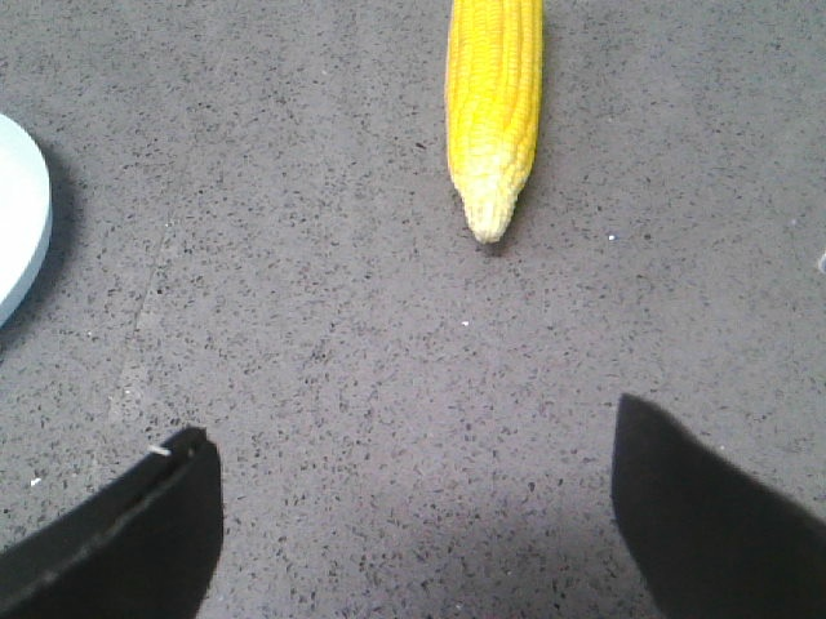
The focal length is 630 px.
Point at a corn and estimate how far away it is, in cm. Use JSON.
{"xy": [494, 45], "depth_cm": 32.3}
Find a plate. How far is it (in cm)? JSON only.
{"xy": [23, 174], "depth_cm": 31.8}
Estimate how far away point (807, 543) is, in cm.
7.3
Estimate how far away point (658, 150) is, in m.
0.344
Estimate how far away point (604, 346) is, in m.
0.282
